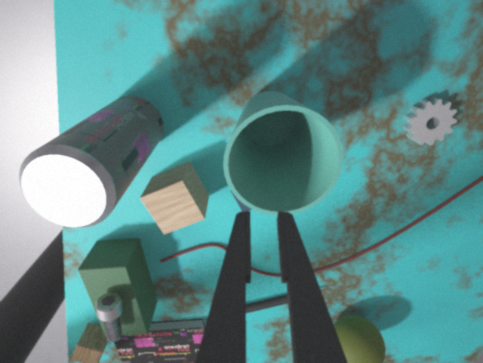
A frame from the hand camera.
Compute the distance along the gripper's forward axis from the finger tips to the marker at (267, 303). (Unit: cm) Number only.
5.5

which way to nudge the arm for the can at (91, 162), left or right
left

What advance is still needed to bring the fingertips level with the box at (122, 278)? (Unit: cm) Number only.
5.1

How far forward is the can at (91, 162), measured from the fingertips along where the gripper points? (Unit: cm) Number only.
4.0

